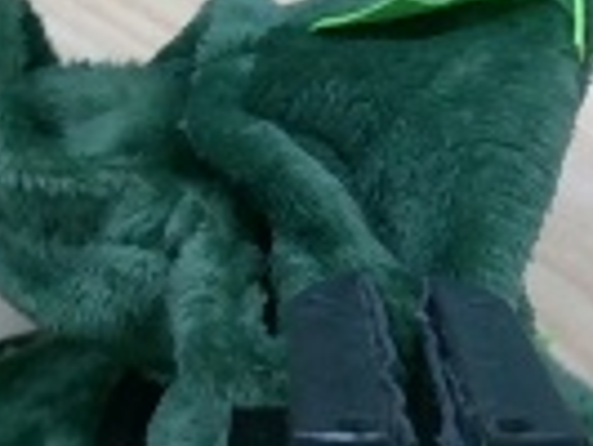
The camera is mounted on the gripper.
Please determine how far apart the point at (577, 443) and the fabric at pixel (345, 185) are.
(a) 11.3 cm (b) 5.5 cm (c) 7.9 cm (d) 16.1 cm
b
Work out how much farther the point at (376, 153) lies from the camera than the point at (577, 443) does.
(a) 4.9 cm (b) 9.1 cm
a
How much distance lies between the point at (296, 37) and the point at (309, 37), point to point? Answer in cm.
0.3 cm
How far back from the lens is the fabric at pixel (345, 185)?
(a) 47.4 cm (b) 6.1 cm (c) 12.1 cm (d) 23.9 cm
c
Who's farther from the camera here, the point at (309, 37) or the point at (488, 292)?
(a) the point at (488, 292) (b) the point at (309, 37)
b
Estimate depth: the point at (207, 149).
(a) 13.5 cm (b) 6.1 cm (c) 29.6 cm (d) 64.9 cm
a
In this picture, how far from the camera is the point at (296, 37)?
(a) 14.6 cm (b) 30.0 cm
a
